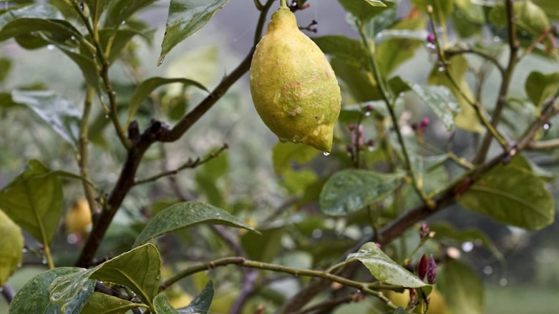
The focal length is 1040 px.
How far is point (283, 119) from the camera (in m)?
0.687
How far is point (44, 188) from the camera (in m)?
0.919
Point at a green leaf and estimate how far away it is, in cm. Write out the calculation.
Position in the image: (187, 219)
Opposite edges: (144, 228), (253, 228)
Apparent span = 253 - 144 = 109 px
Actual span: about 7.8 cm
Distance from the camera = focal length * actual span / apparent span = 1040 * 7.8 / 109 = 74.4 cm
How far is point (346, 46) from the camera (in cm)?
96.0
